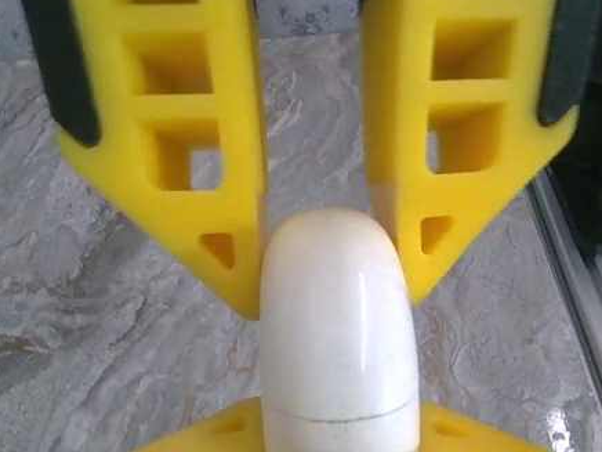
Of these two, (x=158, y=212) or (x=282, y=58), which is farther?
(x=282, y=58)

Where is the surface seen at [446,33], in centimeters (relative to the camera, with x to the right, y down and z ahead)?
(2.0, -2.6, 7.3)

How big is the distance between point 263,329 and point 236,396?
25.5cm

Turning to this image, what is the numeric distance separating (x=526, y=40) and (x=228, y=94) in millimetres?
40

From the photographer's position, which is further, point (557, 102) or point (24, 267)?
point (24, 267)

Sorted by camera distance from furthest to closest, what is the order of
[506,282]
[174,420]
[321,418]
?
[506,282], [174,420], [321,418]

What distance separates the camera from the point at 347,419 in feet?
0.197

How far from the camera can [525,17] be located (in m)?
0.069

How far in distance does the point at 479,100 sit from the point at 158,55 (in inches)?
1.75

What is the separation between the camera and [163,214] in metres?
0.077

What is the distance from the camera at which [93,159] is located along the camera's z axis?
2.92 inches

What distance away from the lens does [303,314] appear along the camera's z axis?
66mm

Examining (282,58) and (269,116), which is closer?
(269,116)

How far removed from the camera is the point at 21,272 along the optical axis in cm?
40.1

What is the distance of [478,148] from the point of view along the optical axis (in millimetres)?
81

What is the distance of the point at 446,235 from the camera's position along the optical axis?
0.080m

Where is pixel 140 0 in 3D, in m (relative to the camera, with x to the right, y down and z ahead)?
(-0.022, -0.031, 0.076)

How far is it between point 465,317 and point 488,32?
277mm

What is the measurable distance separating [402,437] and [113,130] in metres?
0.053

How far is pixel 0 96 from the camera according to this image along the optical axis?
59.0 cm

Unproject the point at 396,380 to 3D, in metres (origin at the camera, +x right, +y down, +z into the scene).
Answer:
(0.011, 0.018, 0.063)

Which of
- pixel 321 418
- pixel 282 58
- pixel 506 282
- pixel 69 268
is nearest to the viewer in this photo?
pixel 321 418
